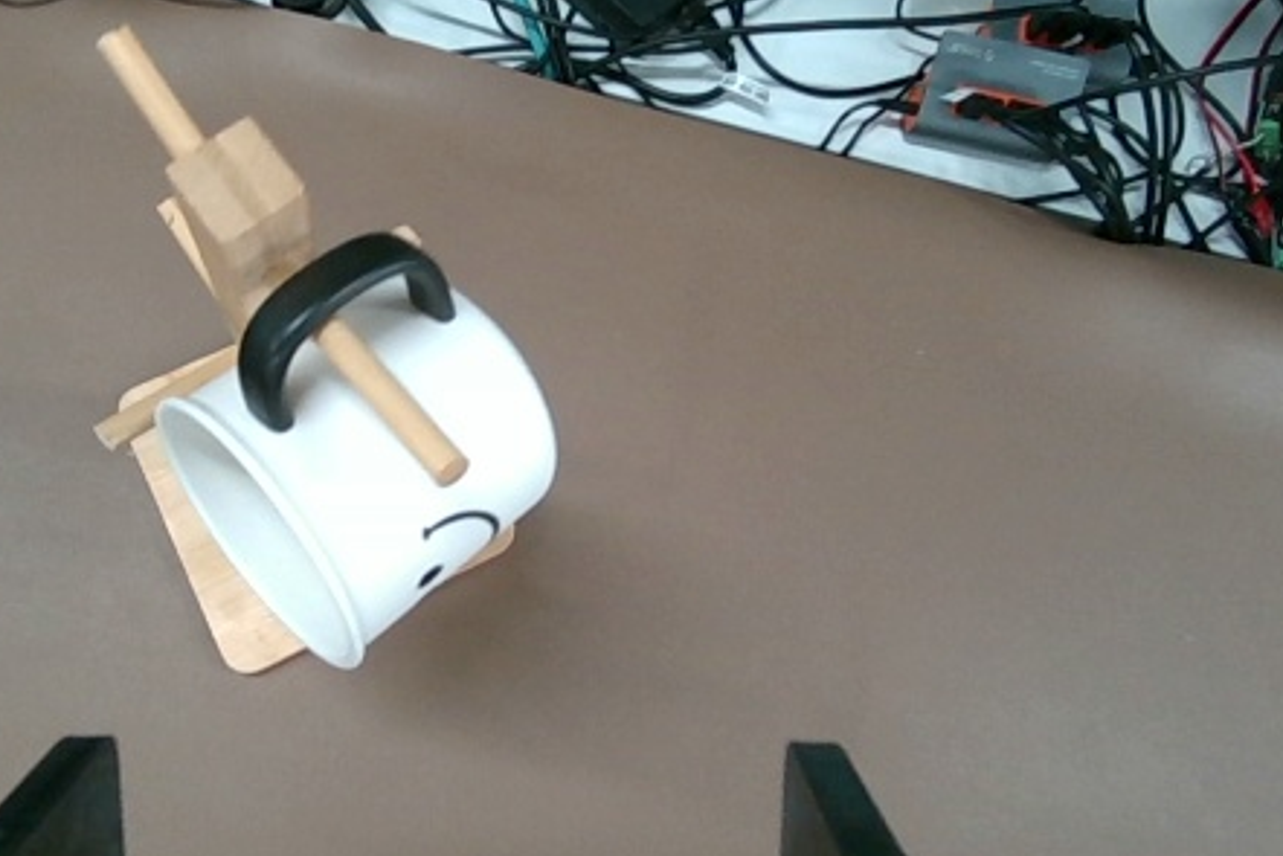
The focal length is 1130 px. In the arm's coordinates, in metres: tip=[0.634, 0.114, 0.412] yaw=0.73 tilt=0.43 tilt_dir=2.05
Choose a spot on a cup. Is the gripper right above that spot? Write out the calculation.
Cup: at (312, 494)
Where the gripper would land: (412, 777)
Offset right in the picture: about -0.032 m
Offset up in the picture: about 0.074 m
Picture right, in the arm's axes = (cos(yaw), sin(yaw)) = (cos(0.73), sin(0.73)) = (0.745, 0.667)
Picture up, in the arm's axes = (-sin(yaw), cos(yaw)) = (-0.667, 0.745)
Move = offset right * picture right + offset up * picture up = -0.032 * (0.745, 0.667) + 0.074 * (-0.667, 0.745) = (-0.073, 0.034) m
Goal = tip + move = (0.634, 0.114) + (-0.073, 0.034) = (0.561, 0.148) m
Length of the move = sqrt((-0.073)^2 + 0.034^2) = 0.081 m
Lined up (within 0.02 m)? 0.081 >= 0.02, so no
